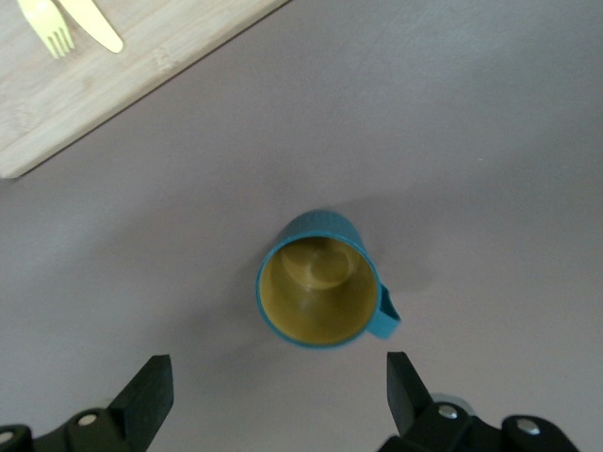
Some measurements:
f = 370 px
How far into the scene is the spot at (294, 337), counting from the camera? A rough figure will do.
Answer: 24 centimeters, roughly.
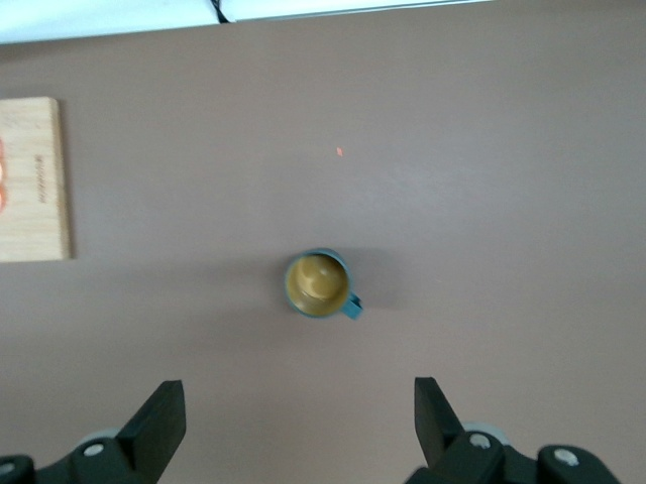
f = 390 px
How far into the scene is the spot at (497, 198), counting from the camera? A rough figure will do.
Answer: 54 centimeters, roughly.
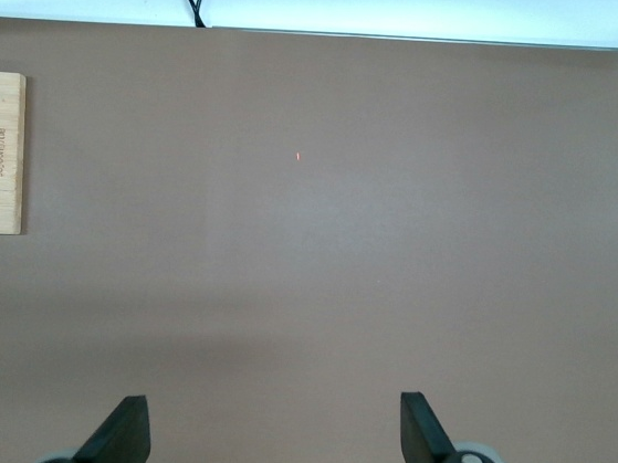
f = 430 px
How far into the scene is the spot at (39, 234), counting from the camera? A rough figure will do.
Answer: 63 centimeters, roughly.
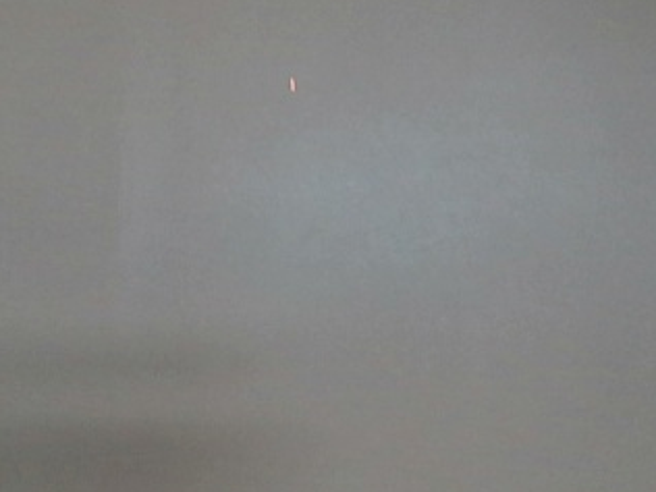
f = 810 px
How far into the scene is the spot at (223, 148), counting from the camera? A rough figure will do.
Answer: 65 centimeters, roughly.
